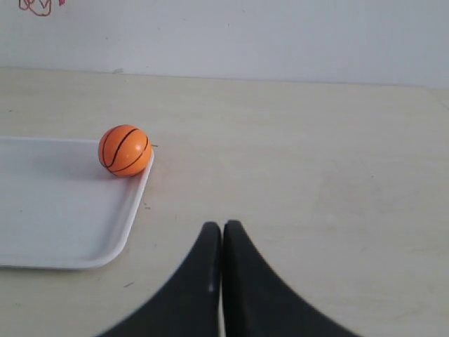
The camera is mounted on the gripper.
Which side edge of the image is the white tray seen at 62,260 not close to, left or right?
a. right
b. left
a
If you covered the half of the photo that doesn't show the part of the white tray seen at 62,260, which half would stay visible, right or left?
a. left
b. right
a
Which side of centre, left or right, is the only one the orange ball seen at 125,150 is present in?
a. right
b. left
b
